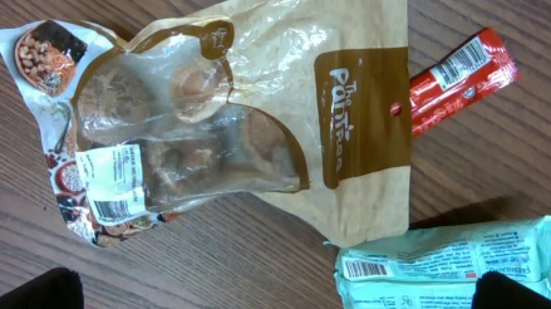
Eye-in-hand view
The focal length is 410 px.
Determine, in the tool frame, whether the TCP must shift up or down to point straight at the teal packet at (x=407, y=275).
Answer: down
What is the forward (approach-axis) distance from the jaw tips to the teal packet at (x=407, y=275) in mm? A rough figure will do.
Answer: 114
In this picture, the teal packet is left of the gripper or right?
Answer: right
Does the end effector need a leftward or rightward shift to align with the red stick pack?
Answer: right
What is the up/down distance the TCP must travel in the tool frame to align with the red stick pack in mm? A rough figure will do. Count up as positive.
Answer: +13
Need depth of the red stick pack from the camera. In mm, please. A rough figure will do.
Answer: 230
